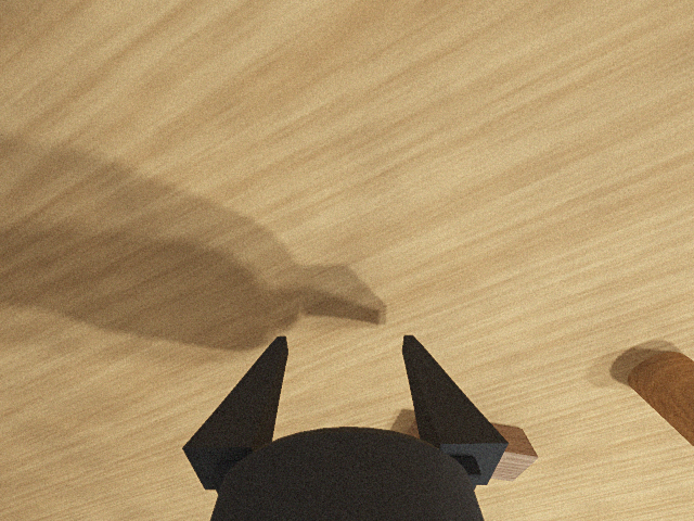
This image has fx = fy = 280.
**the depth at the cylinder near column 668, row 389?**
164 millimeters.

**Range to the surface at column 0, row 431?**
199 millimeters.

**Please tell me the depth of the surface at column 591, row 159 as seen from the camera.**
119 millimeters.

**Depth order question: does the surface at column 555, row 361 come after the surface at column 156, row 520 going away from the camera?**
No.

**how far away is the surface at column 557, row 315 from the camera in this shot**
159 millimeters.

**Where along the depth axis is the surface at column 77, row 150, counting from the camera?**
113 millimeters.

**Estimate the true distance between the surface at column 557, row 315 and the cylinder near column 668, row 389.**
82 millimeters.

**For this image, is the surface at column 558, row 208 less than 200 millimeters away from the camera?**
Yes.

